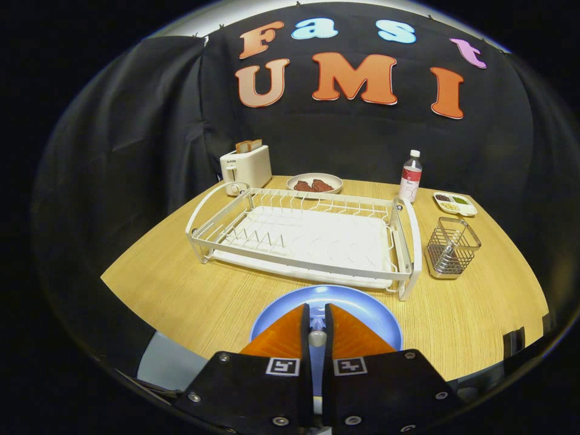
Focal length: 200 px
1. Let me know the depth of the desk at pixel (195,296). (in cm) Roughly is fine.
about 29 centimeters
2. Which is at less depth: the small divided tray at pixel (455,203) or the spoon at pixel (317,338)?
the spoon
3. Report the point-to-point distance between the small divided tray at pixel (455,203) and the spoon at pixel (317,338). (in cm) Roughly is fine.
about 65 centimeters
